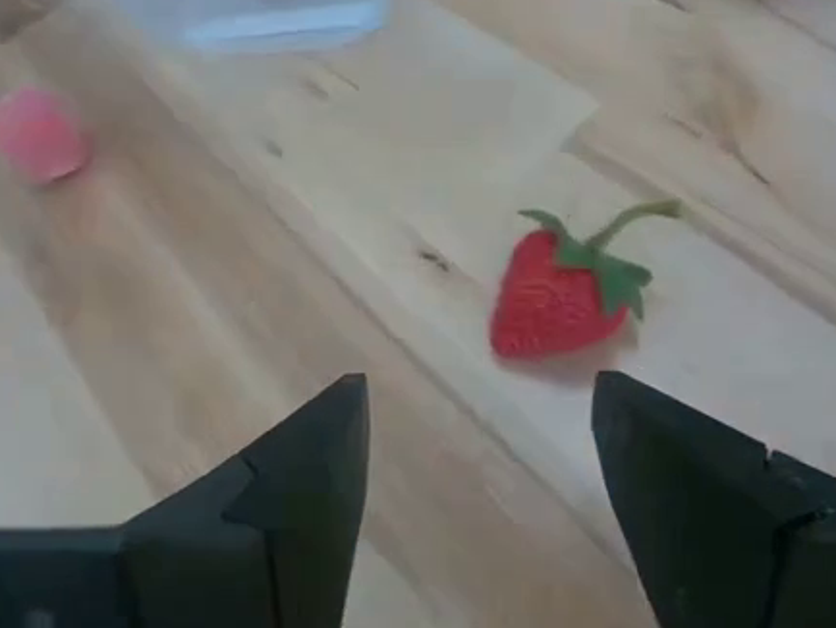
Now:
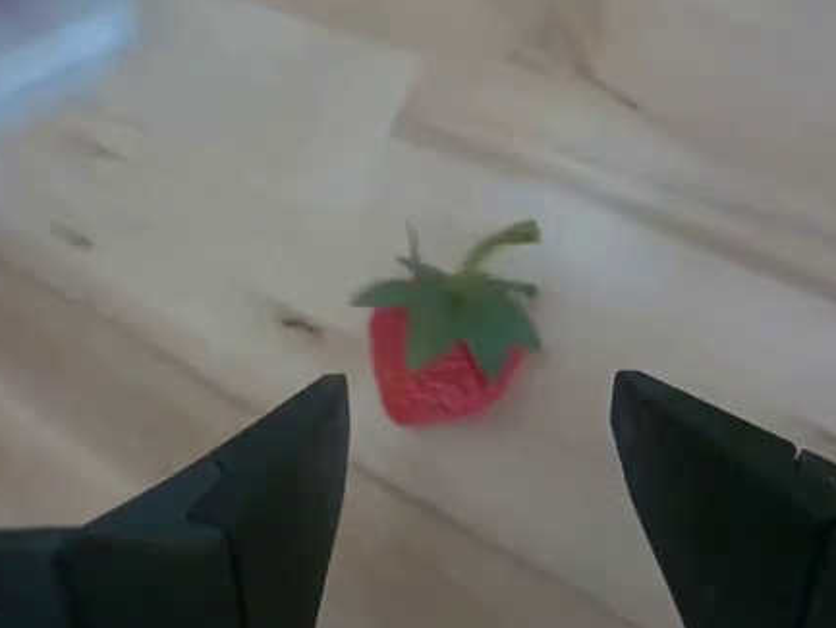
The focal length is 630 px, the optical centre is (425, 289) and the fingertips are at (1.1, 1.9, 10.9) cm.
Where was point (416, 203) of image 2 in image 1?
[561, 199]
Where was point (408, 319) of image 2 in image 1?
[556, 243]
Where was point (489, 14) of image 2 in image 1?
[665, 88]
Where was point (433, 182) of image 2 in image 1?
[583, 187]
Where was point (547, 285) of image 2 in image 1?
[656, 286]
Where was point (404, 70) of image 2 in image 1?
[583, 107]
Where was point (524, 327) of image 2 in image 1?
[634, 294]
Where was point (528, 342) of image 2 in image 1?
[635, 308]
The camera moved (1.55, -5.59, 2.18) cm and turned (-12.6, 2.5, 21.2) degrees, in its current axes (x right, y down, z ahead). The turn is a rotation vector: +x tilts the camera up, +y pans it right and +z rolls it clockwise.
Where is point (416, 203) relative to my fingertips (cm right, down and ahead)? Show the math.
Same point in image 1: (561, 199)
Lens distortion: small
Corrected for the turn = (561, 199) rotated by (12.6, -2.5, -21.2) degrees = (471, 13)
Shift in y = 13 - 203 = -190 px
Pixels from centre = 13 - 289 = -276 px
Depth = (focal length × move down - pixels from centre × move ahead) / shift = (630 × (-5.59) - (-276) × 2.18) / (-190) = (-3521.7 - (-601.68)) / (-190) = -2920.02 / (-190) = 15.4 cm
Right of the camera = (x - centre x) × depth / focal length = (416 - 425) × 15.4 / 630 = -0.2 cm
Down from the camera = (y - centre y) × depth / focal length = (203 - 289) × 15.4 / 630 = -2.1 cm
Offset = (right, down, depth) - fingertips = (-0.2, -2.1, 15.4) - (1.1, 1.9, 10.9) = (-1.3, -4.0, 4.5) cm
Is that point where the fingertips would close? no
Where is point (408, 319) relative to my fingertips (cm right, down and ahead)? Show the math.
Same point in image 1: (556, 243)
Lens distortion: small
Corrected for the turn = (556, 243) rotated by (12.6, -2.5, -21.2) degrees = (481, 61)
Shift in y = 61 - 319 = -258 px
Pixels from centre = 61 - 289 = -228 px
Depth = (focal length × move down - pixels from centre × move ahead) / shift = (630 × (-5.59) - (-228) × 2.18) / (-258) = (-3521.7 - (-497.04)) / (-258) = -3024.66 / (-258) = 11.7 cm
Right of the camera = (x - centre x) × depth / focal length = (408 - 425) × 11.7 / 630 = -0.3 cm
Down from the camera = (y - centre y) × depth / focal length = (319 - 289) × 11.7 / 630 = 0.6 cm
Offset = (right, down, depth) - fingertips = (-0.3, 0.6, 11.7) - (1.1, 1.9, 10.9) = (-1.4, -1.3, 0.8) cm
Is that point where the fingertips would close? maybe
